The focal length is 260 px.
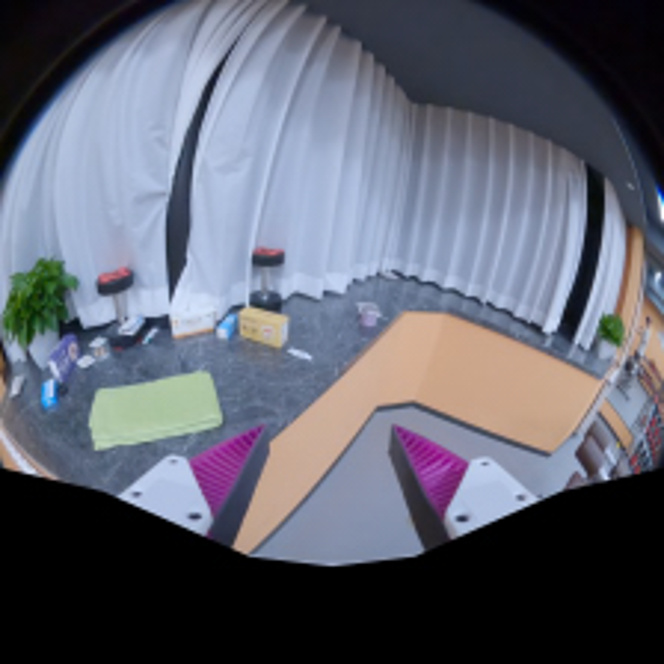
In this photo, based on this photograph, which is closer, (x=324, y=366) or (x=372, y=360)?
(x=324, y=366)

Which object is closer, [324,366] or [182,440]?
[182,440]

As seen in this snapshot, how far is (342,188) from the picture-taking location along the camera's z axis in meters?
1.143

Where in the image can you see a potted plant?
(37, 300)

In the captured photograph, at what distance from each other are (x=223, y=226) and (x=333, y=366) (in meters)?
0.610

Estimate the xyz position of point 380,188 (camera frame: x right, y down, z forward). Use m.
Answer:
(0.309, -0.911, 1.456)

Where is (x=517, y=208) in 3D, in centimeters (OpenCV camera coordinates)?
(146.5, -96.8, 147.6)

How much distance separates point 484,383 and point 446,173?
164.0 centimetres

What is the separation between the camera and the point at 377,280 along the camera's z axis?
1845 mm

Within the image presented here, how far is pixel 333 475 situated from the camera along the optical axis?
131.9 centimetres

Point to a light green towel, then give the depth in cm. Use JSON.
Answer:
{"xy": [155, 407], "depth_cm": 51.4}

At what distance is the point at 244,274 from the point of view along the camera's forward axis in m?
1.004

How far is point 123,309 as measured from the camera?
0.723 metres

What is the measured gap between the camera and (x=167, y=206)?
26.48 inches

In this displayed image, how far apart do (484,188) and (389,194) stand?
0.817 meters

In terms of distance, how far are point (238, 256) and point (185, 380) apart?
52.7 cm

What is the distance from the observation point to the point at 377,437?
5.363 ft

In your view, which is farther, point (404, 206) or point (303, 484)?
point (404, 206)

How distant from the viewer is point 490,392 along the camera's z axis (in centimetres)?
164.2
